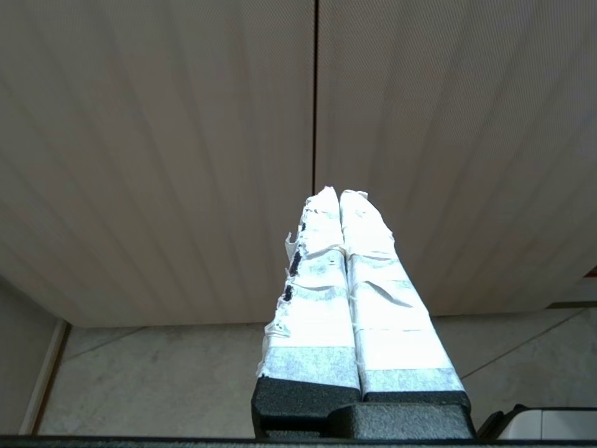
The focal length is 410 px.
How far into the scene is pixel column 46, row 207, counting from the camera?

I'd say 432 millimetres.

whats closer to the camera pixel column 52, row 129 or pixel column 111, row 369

Pixel column 52, row 129 is nearer the lens.

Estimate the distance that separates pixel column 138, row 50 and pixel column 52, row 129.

120 millimetres

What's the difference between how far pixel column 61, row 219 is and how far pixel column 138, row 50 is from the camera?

Pixel column 61, row 219 is farther by 164 millimetres.

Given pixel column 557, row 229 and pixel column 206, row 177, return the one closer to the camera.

Pixel column 206, row 177, I think.

